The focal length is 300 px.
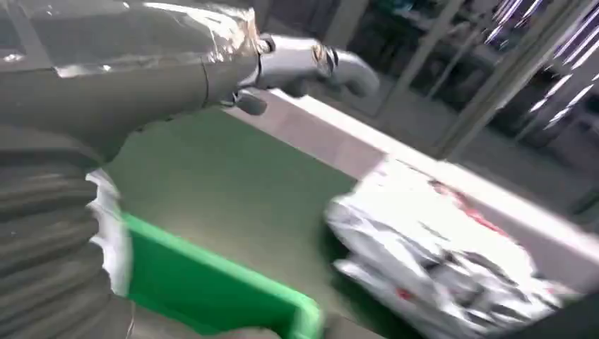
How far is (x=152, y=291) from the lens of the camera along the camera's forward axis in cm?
33.0
